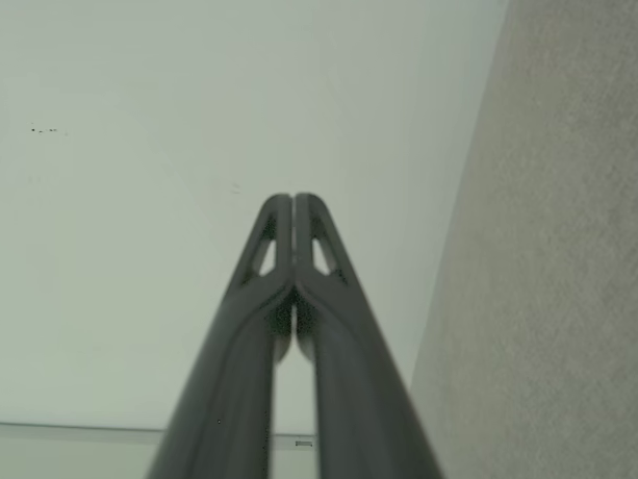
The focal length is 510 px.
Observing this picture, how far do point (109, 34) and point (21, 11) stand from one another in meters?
0.102

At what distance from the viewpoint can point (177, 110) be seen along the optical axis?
0.620 metres

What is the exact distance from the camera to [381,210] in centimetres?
73.2

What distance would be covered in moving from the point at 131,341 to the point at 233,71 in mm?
583

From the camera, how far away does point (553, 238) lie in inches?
10.76

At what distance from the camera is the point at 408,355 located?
0.922 m

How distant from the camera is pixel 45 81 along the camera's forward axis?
0.591 m

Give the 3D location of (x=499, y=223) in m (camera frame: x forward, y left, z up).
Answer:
(0.348, -0.120, 0.012)

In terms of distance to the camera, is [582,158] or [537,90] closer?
[582,158]

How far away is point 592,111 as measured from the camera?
0.234 metres

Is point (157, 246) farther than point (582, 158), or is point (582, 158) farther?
point (157, 246)

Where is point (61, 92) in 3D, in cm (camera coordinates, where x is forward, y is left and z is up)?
(60.1, 32.3, 18.4)

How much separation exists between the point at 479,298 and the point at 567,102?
6.87 inches

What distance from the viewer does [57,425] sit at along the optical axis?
1.040 metres

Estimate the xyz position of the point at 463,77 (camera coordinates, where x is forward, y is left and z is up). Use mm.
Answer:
(590, -170, 191)

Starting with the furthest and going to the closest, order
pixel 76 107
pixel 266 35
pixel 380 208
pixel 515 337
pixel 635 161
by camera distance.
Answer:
pixel 380 208, pixel 76 107, pixel 266 35, pixel 515 337, pixel 635 161

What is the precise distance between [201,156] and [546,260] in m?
0.494

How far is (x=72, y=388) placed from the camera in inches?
40.35

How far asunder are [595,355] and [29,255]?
810mm

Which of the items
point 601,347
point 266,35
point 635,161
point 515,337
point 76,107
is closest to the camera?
point 635,161

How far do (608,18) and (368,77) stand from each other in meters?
0.390

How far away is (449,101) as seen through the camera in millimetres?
611

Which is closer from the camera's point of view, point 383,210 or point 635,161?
point 635,161
